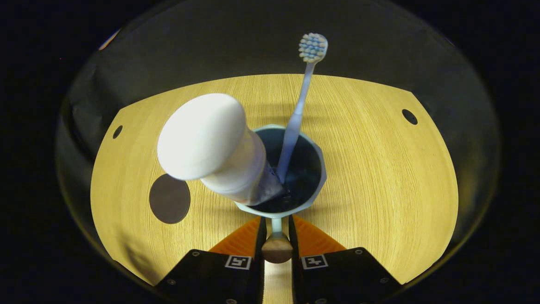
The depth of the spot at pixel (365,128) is 21.4 centimeters.
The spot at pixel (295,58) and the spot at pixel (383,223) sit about 37.2 centimeters from each other.
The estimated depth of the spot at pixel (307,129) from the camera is 21.7 centimeters.
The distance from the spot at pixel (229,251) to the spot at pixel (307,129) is 20.0 centimeters.
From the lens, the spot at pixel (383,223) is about 13.4 centimeters away.
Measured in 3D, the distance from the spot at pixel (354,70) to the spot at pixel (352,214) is 34.3 centimeters.
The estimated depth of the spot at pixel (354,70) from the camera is 26.1 centimeters.
